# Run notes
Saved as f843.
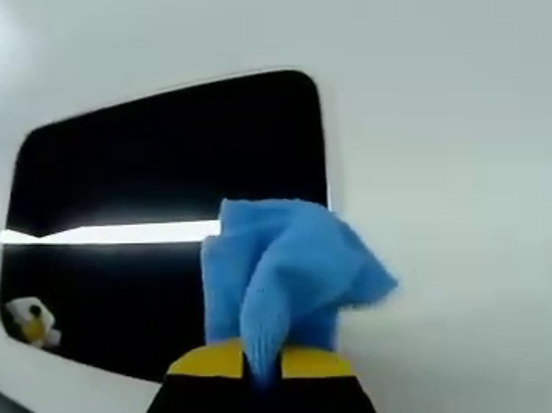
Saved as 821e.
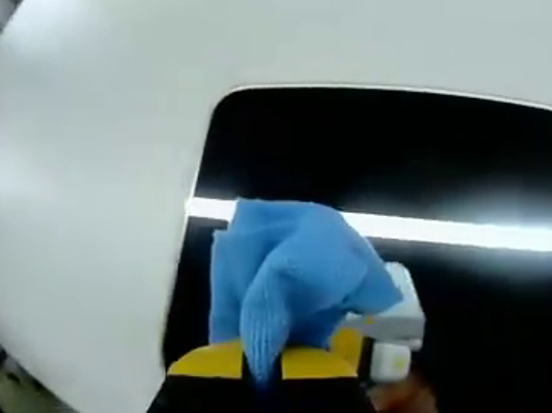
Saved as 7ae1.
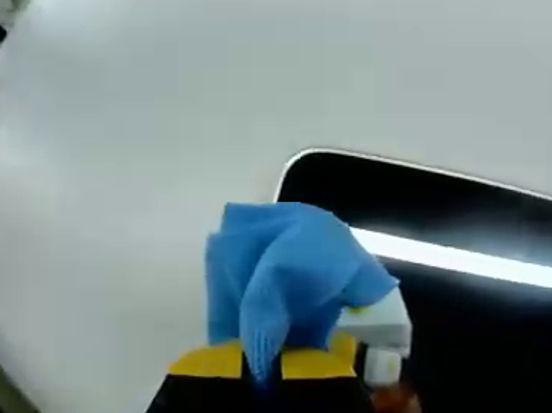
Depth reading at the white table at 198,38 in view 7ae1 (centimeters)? 19.9 centimetres or so.
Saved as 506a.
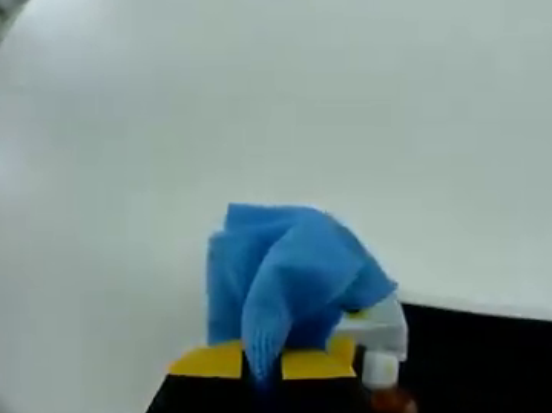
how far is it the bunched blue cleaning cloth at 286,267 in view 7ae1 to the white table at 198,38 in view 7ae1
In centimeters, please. The distance is about 17.6 centimetres.
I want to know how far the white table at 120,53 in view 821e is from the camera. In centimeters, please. It's about 21.9 centimetres away.
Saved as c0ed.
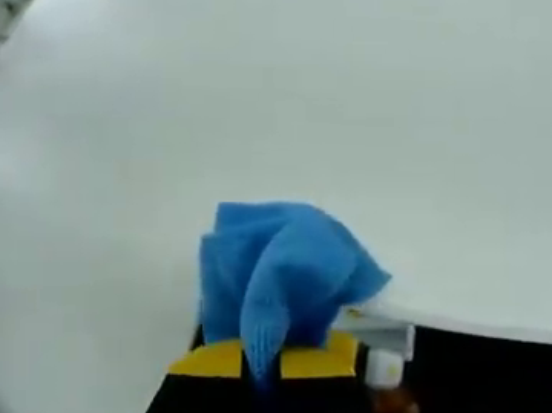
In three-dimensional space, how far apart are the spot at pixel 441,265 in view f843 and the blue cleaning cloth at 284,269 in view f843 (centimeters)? Best guess: 7.4 centimetres.
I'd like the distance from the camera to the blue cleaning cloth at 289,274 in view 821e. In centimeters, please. 10.1 centimetres.
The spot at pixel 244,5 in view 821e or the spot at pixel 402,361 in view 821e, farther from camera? The spot at pixel 244,5 in view 821e is further away.
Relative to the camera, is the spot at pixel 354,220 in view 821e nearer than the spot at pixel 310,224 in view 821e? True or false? false
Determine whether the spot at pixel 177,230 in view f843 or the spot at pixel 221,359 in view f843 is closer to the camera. It's the spot at pixel 221,359 in view f843.
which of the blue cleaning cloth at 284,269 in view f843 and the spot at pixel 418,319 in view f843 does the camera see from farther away The spot at pixel 418,319 in view f843 is the farther one.
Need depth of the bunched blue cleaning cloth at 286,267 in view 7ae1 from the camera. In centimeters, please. Approximately 10.3 centimetres.
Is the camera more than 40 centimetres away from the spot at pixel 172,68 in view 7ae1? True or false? false
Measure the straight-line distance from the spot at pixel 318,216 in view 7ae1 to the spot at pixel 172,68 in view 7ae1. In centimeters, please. Roughly 15.2 centimetres.
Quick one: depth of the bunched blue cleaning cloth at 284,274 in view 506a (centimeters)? Estimated at 10.3 centimetres.
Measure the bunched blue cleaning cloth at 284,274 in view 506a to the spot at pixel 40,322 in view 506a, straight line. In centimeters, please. Approximately 18.3 centimetres.
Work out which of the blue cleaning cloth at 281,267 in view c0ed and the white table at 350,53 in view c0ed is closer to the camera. It looks like the blue cleaning cloth is nearer.
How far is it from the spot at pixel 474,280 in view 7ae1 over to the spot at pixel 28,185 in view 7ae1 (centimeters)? They're about 30.6 centimetres apart.
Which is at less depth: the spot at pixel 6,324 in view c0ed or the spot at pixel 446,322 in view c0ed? That would be the spot at pixel 446,322 in view c0ed.
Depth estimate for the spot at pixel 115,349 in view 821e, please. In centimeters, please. It's about 15.5 centimetres away.
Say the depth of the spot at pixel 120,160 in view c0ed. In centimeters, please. Depth: 18.7 centimetres.
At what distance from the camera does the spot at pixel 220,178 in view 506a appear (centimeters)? Around 16.4 centimetres.
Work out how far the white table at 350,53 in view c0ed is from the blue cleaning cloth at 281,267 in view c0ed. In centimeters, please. It comes to 13.2 centimetres.
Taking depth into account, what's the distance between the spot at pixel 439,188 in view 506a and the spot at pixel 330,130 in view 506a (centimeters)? approx 6.1 centimetres
